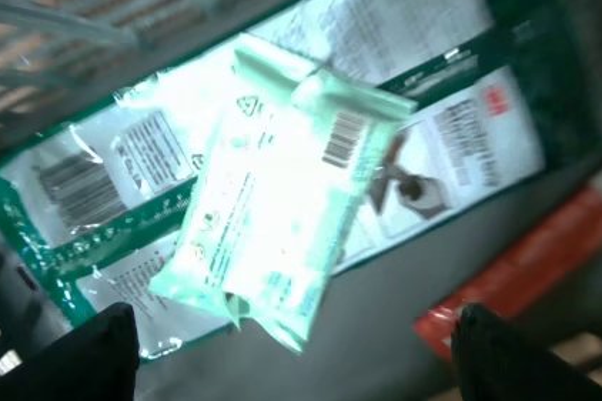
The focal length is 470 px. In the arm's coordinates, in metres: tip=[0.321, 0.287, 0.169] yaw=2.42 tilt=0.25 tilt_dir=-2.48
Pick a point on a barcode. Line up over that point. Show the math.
Barcode: at (350, 126)
Spot straight below the gripper: (280, 180)
Error right in the picture ~ 0.031 m
Error up in the picture ~ 0.025 m
Picture right, in the arm's axes = (cos(yaw), sin(yaw)) = (cos(2.42), sin(2.42)) = (-0.751, 0.661)
Picture up, in the arm's axes = (-sin(yaw), cos(yaw)) = (-0.661, -0.751)
Move = error right * picture right + error up * picture up = 0.031 * (-0.751, 0.661) + 0.025 * (-0.661, -0.751) = (-0.040, 0.002) m
Target = tip + move = (0.321, 0.287) + (-0.040, 0.002) = (0.281, 0.289) m
Distance to move = sqrt((-0.040)**2 + 0.002**2) = 0.040 m
Lined up to begin with (within 0.02 m)? 0.040 >= 0.02, so no
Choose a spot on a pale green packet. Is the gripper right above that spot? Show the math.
Pale green packet: at (296, 154)
Spot straight below the gripper: (280, 180)
Error right in the picture ~ 0.006 m
Error up in the picture ~ 0.012 m
Picture right, in the arm's axes = (cos(yaw), sin(yaw)) = (cos(2.42), sin(2.42)) = (-0.751, 0.661)
Picture up, in the arm's axes = (-sin(yaw), cos(yaw)) = (-0.661, -0.751)
Move = error right * picture right + error up * picture up = 0.006 * (-0.751, 0.661) + 0.012 * (-0.661, -0.751) = (-0.012, -0.005) m
Target = tip + move = (0.321, 0.287) + (-0.012, -0.005) = (0.309, 0.282) m
Distance to move = sqrt((-0.012)**2 + (-0.005)**2) = 0.013 m
Lined up (within 0.02 m)? 0.013 < 0.02, so yes
